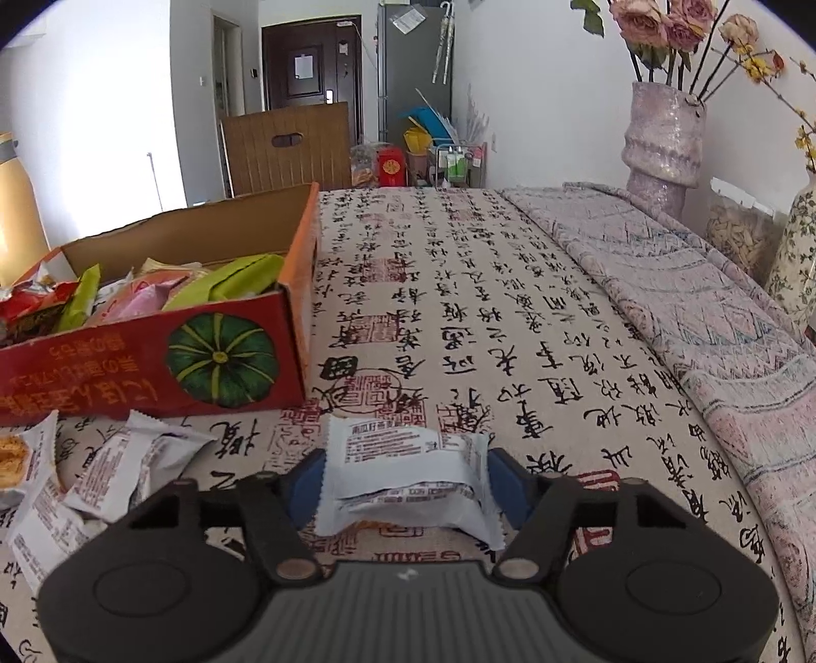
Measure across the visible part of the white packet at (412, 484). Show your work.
Physical size: about 3.7 cm
Opposite edges: (410, 527), (417, 427)
Size in pixels = sqrt((417 - 410)^2 + (527 - 427)^2) = 100 px
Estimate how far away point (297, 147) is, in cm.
95.2
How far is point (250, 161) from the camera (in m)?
0.92
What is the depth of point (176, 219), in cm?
30.1
